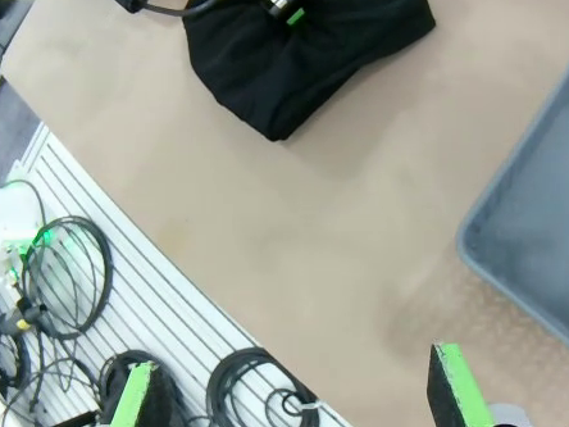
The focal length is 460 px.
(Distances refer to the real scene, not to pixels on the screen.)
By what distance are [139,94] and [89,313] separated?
43.0 centimetres

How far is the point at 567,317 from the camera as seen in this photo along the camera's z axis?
1.272 ft

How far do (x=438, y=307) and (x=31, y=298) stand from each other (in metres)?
0.79

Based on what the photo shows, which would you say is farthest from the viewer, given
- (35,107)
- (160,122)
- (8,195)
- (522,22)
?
(8,195)

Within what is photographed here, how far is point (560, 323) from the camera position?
387mm

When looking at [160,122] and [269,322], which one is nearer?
[269,322]

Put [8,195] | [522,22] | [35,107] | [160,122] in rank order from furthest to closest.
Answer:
[8,195] → [35,107] → [160,122] → [522,22]

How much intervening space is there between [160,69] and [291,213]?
28.3 centimetres

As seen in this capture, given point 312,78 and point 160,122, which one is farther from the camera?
point 160,122

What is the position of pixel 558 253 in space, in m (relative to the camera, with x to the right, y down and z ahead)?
(0.265, 0.035, 0.398)

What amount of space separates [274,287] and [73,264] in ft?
1.66

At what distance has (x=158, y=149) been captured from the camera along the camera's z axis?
1.956 ft

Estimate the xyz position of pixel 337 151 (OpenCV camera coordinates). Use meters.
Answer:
(0.057, -0.067, 0.500)

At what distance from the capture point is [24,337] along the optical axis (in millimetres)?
887

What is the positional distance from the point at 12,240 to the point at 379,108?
737 millimetres

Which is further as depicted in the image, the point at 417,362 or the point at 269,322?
the point at 269,322

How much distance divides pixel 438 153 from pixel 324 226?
0.14m

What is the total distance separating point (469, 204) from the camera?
0.44 meters

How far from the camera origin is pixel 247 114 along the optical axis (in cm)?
48.7

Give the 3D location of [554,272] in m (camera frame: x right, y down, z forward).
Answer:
(0.261, 0.054, 0.398)

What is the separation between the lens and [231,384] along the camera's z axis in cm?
68.2

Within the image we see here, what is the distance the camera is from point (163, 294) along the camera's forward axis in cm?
75.0

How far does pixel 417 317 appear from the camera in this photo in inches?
17.76
